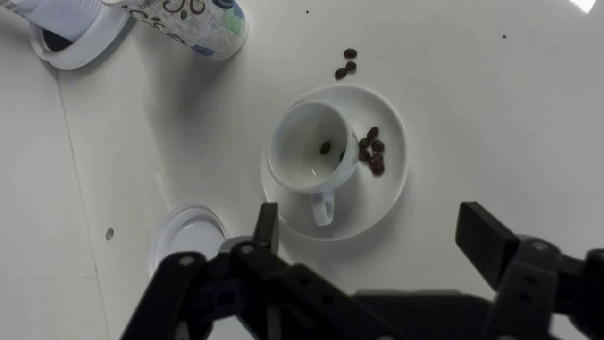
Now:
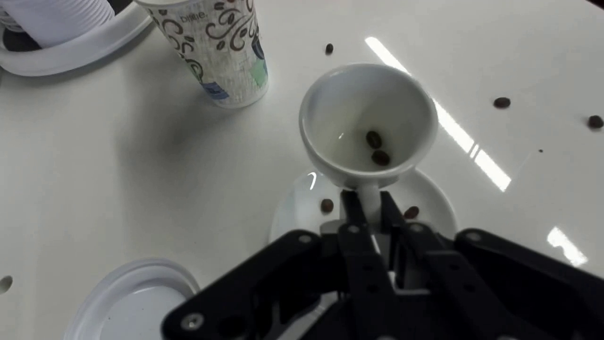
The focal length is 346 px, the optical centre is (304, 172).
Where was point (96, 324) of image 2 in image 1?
[166, 252]
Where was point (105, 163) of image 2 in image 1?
[145, 131]
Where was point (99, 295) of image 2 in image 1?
[162, 233]
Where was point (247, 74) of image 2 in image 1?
[220, 28]
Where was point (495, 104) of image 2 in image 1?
out of view
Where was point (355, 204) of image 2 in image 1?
on the gripper
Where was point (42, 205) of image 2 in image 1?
[114, 173]
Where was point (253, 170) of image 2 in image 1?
[249, 115]
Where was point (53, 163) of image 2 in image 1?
[111, 139]
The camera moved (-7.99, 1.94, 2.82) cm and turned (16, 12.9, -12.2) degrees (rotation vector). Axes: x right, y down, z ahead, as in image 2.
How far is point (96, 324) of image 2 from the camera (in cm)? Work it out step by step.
Same point in image 1: (166, 252)
Lens distortion: small
With the camera's turn undone = (166, 252) rotated by (-16, -12.9, 12.2) degrees = (12, 333)
Parallax in x = 12 - 96 = -84 px
Pixels from centre = 12 - 304 = -292 px
Depth = (focal length * move right - pixels from centre * move ahead) / parallax = (346 * (-7.99) - (-292) * 2.82) / (-84) = (-2764.54 - (-823.44)) / (-84) = -1941.1 / (-84) = 23.1 cm
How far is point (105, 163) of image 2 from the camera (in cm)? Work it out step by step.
Same point in image 1: (145, 131)
Lens distortion: small
With the camera's turn undone = (145, 131) rotated by (-16, -12.9, 12.2) degrees = (44, 183)
Parallax in x = 44 - 105 = -61 px
Pixels from centre = 44 - 304 = -260 px
Depth = (focal length * move right - pixels from centre * move ahead) / parallax = (346 * (-7.99) - (-260) * 2.82) / (-61) = (-2764.54 - (-733.2)) / (-61) = -2031.34 / (-61) = 33.3 cm
